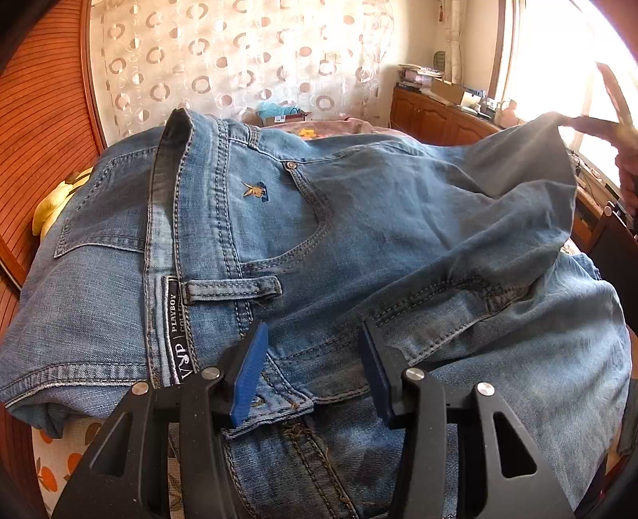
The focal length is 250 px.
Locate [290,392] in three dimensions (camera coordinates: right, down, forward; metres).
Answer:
(-0.010, 0.056, 0.103)

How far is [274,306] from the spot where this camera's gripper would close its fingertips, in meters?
0.026

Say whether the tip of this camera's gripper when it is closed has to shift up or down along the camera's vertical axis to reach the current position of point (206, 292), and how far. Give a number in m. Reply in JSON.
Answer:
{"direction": "up", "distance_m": 0.023}

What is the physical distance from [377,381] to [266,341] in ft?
0.178

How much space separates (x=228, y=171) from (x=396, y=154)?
160 millimetres

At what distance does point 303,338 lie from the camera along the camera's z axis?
12.3 centimetres

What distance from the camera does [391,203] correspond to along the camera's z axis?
0.574 feet

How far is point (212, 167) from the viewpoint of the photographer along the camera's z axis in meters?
0.161

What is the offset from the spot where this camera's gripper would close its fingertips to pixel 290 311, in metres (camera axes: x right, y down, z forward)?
(-0.012, -0.012, 0.000)

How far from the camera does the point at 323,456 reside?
0.281 ft

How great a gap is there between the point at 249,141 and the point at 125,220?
0.128 metres

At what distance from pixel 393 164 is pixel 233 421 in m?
0.221

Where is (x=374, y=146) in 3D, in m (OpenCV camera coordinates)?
(0.063, -0.127, 0.228)

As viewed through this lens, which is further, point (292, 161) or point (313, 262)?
point (292, 161)

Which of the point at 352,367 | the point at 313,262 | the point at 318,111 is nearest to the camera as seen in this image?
the point at 352,367

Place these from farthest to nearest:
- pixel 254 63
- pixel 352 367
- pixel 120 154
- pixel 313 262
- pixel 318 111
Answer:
pixel 318 111
pixel 254 63
pixel 120 154
pixel 313 262
pixel 352 367

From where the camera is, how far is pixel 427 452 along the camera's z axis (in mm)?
43

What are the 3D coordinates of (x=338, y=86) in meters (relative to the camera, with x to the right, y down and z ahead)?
(0.196, -1.421, 1.536)

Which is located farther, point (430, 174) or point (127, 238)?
point (430, 174)

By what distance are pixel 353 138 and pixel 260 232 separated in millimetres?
168

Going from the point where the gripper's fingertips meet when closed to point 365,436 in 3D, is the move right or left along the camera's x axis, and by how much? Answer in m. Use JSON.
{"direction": "right", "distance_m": 0.023}

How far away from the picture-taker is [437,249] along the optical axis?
0.153 m

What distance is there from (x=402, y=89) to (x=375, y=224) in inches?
85.04

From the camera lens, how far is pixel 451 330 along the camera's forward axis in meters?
0.112

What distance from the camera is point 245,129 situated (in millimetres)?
196

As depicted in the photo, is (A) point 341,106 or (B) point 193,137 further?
(A) point 341,106

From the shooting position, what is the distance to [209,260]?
5.21 inches
